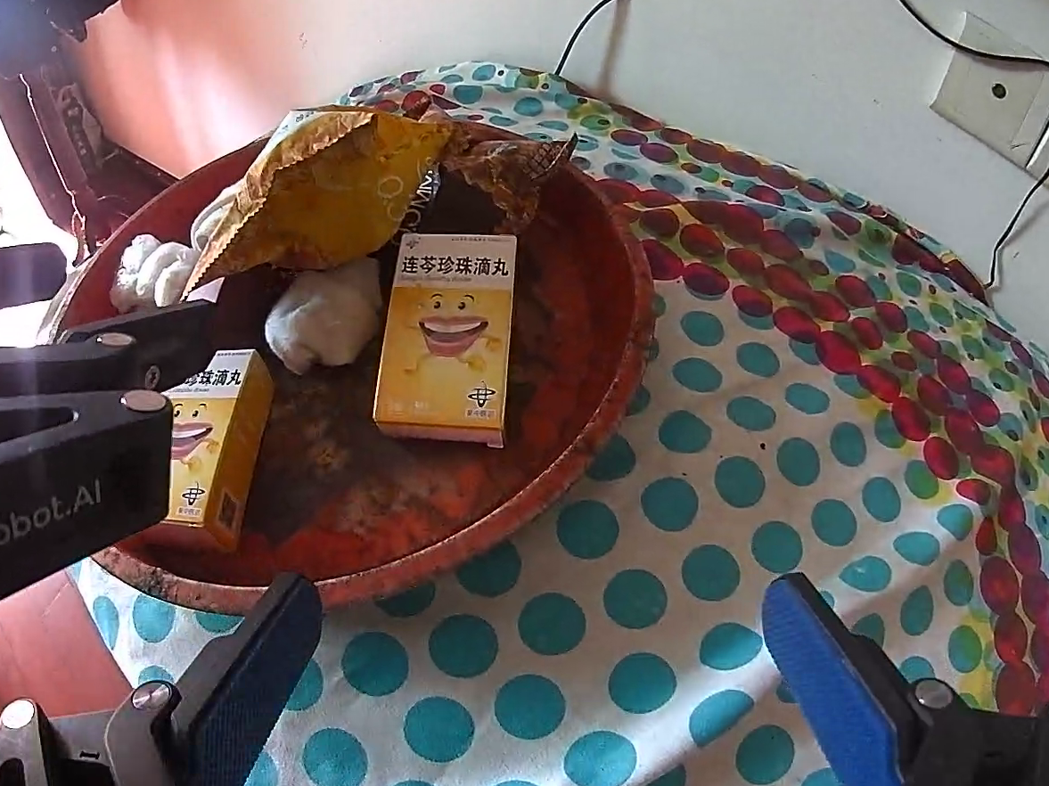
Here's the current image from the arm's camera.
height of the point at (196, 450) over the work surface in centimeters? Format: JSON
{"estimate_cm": 3.1}

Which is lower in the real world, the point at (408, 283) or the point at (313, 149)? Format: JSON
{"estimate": "point at (408, 283)"}

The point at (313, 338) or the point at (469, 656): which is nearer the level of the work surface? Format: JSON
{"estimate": "point at (469, 656)"}

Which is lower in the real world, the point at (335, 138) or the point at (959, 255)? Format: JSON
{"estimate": "point at (959, 255)"}

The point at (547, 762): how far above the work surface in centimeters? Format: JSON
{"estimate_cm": 0.0}

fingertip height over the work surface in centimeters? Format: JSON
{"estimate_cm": 7.5}

